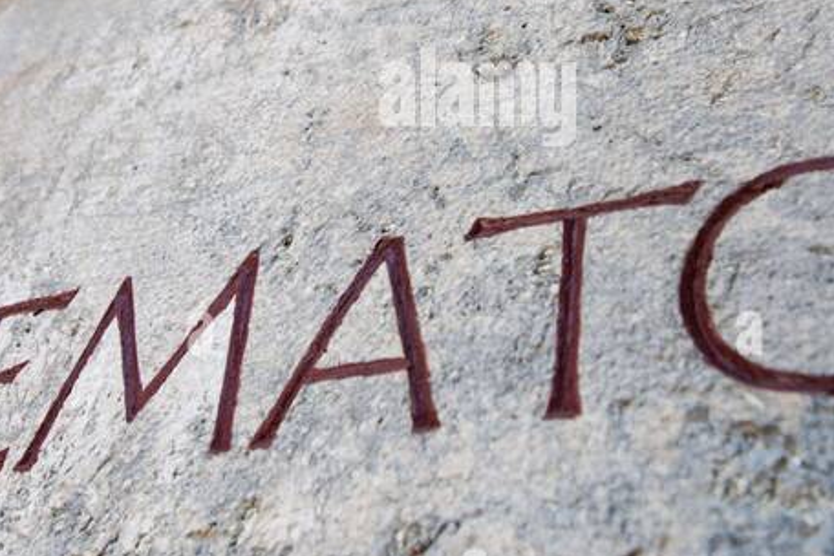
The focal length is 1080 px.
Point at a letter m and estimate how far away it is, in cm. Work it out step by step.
Position in the image: (167, 368)
Edge pixels: (17, 463), (253, 311)
Span in the image = sqrt((253 - 17)**2 + (463 - 311)**2) = 281 px
Physical span ~ 10.6 cm
Distance = focal length * physical span / span in the image = 1080 * 10.6 / 281 = 40.7 cm
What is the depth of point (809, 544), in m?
0.28
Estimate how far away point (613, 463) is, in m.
0.31
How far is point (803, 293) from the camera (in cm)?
31.6
